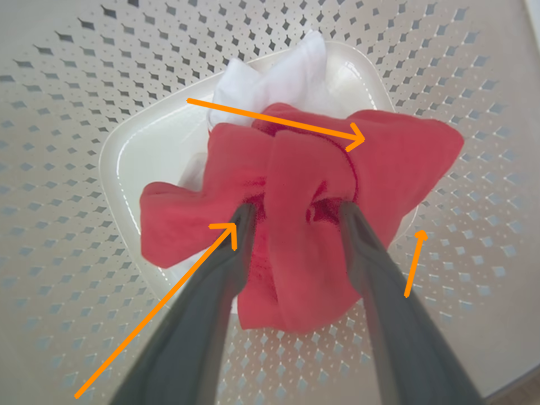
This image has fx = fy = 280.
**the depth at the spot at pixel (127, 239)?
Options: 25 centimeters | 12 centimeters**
25 centimeters

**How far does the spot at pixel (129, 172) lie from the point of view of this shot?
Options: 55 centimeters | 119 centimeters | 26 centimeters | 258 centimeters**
26 centimeters

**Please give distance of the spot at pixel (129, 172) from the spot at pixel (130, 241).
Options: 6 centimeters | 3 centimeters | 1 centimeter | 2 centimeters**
6 centimeters

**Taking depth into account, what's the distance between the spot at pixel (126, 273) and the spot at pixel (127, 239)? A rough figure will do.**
3 centimeters

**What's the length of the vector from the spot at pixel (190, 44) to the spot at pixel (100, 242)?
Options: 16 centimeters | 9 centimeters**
16 centimeters

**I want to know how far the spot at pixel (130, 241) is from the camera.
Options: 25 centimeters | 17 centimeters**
25 centimeters

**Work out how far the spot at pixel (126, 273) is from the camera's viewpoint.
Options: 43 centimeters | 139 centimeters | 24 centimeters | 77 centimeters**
24 centimeters

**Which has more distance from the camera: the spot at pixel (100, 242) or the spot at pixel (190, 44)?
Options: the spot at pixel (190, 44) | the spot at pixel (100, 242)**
the spot at pixel (100, 242)

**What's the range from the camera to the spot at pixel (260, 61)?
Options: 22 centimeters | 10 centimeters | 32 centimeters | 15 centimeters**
22 centimeters

